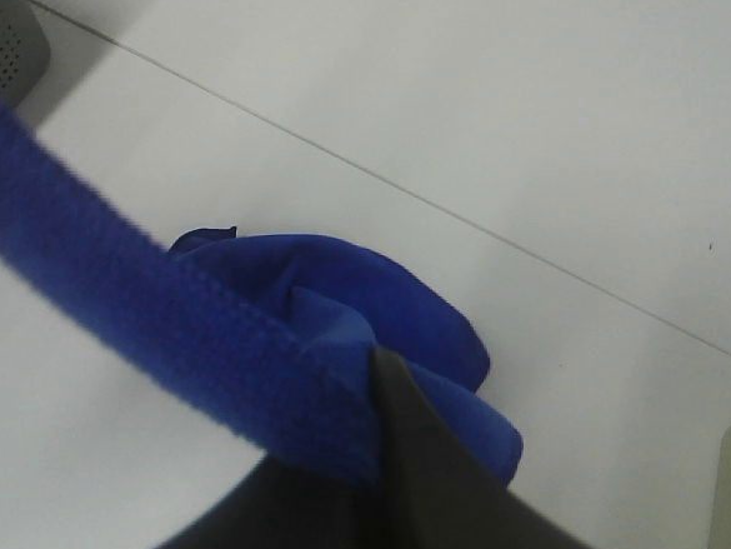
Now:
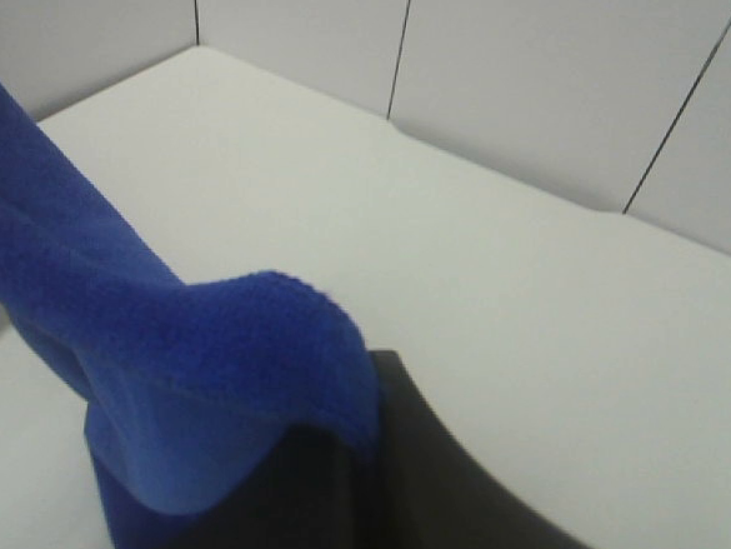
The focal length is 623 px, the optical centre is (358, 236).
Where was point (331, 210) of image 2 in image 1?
out of view
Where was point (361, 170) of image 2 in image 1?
out of view
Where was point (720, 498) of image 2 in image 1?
out of view
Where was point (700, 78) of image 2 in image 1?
out of view
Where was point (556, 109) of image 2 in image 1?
out of view
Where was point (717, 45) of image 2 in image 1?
out of view
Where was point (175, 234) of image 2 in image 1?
out of view
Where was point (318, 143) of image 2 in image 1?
out of view
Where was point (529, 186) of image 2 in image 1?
out of view
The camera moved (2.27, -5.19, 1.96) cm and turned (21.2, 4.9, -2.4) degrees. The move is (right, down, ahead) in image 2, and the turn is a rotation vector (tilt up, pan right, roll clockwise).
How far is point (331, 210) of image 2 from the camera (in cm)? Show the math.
In image 1: out of view, so can't triangulate
Depth by eye ≈ 70.5 cm
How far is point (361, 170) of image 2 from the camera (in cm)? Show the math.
In image 1: out of view, so can't triangulate
Depth by eye ≈ 76.7 cm
